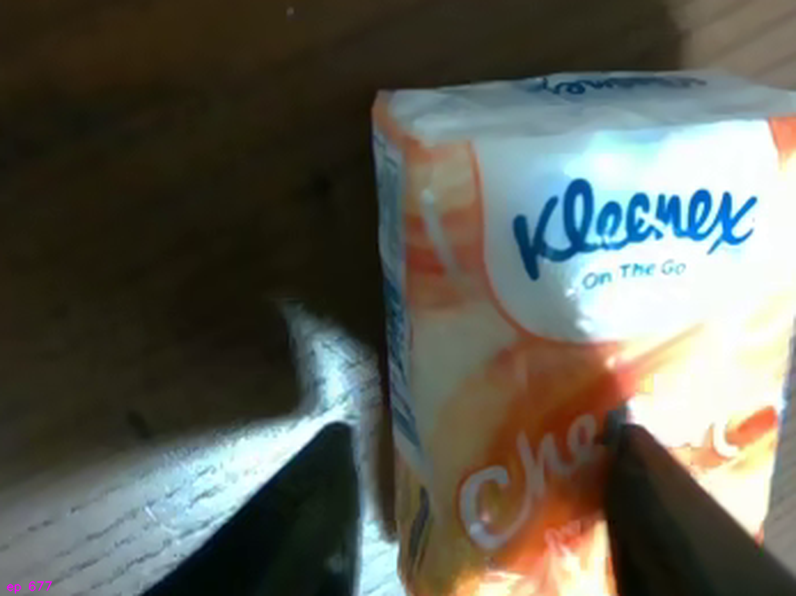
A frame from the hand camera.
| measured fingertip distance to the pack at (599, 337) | 2.7 centimeters |
